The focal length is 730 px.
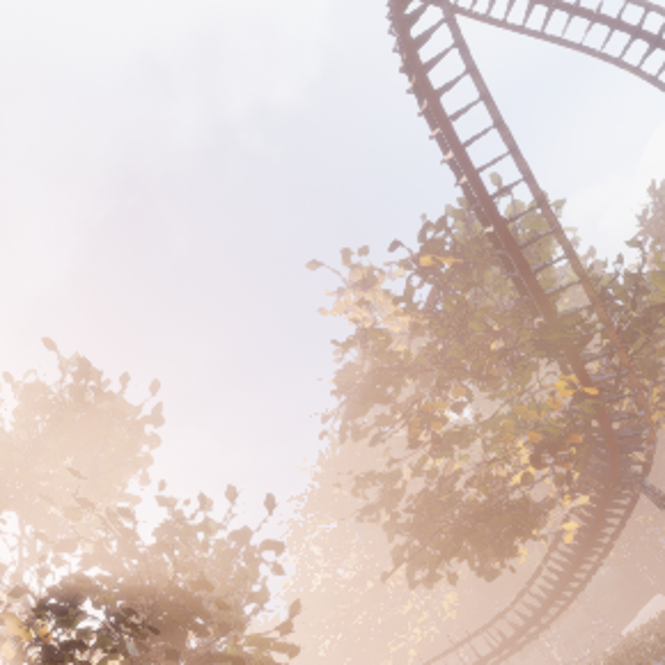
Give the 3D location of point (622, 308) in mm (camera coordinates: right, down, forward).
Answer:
(9328, -576, 25937)

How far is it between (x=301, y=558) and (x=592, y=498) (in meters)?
36.5

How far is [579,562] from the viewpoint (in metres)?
34.5

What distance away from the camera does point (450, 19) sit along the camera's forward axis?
23.8 m

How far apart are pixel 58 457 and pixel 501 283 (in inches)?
774

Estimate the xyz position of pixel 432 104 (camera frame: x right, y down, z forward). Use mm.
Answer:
(2799, -6725, 23766)

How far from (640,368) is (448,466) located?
760 centimetres

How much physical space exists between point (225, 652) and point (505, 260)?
51.4 ft

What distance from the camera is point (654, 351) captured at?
29724 millimetres

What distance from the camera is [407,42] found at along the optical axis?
947 inches

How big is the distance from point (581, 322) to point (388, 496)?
499 inches

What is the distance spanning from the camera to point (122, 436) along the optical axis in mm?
20189

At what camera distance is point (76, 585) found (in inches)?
572

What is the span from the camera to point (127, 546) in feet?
45.7

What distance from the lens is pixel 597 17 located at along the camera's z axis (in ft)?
107

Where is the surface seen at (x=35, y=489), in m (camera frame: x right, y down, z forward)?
(-7.24, 3.84, 16.69)

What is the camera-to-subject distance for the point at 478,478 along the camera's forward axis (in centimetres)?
2844
